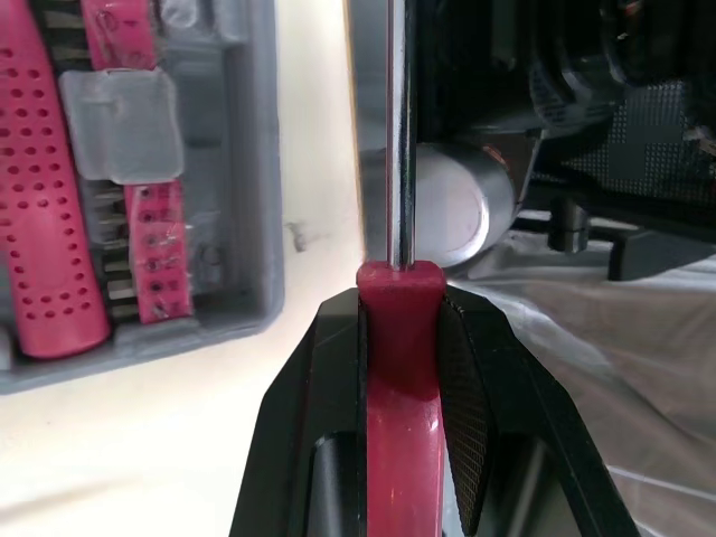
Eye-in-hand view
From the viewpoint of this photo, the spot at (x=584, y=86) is 0.234 meters away.
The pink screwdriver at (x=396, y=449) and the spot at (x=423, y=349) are 0.024 meters apart.
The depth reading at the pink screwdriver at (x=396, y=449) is 0.094 meters.
